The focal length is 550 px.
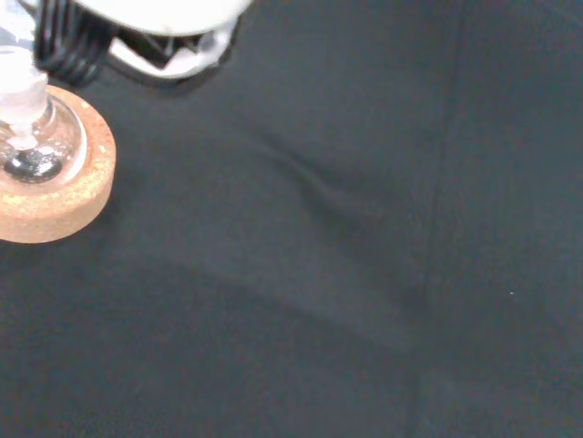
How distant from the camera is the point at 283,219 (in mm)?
345

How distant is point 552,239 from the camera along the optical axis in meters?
0.423

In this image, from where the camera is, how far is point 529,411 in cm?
35.0

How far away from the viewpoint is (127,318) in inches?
11.22

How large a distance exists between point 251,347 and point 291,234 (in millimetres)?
75

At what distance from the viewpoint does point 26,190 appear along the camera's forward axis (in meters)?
0.261

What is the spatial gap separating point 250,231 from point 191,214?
0.036 m

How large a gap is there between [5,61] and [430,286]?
27.1cm

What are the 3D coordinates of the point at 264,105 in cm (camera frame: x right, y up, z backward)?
(-2.0, 7.8, -37.9)

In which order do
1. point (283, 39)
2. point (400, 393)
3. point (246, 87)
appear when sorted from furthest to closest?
point (283, 39) > point (246, 87) > point (400, 393)

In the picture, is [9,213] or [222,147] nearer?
[9,213]

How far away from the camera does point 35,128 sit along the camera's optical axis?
0.244 m

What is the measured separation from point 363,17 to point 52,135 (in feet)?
0.943

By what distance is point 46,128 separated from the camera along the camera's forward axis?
251 mm

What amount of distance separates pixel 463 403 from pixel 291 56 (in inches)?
10.31

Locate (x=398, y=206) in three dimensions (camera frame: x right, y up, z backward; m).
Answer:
(0.072, 0.009, -0.383)

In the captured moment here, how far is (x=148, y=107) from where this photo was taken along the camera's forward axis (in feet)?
1.130

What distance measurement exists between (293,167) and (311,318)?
3.98 inches

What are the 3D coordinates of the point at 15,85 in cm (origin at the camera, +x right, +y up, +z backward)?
(-10.4, 5.0, -21.0)

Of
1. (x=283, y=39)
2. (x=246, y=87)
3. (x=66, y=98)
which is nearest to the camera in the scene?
(x=66, y=98)

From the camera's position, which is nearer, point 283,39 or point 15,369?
point 15,369

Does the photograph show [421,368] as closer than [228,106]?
Yes

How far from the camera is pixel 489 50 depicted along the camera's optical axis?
1.633ft
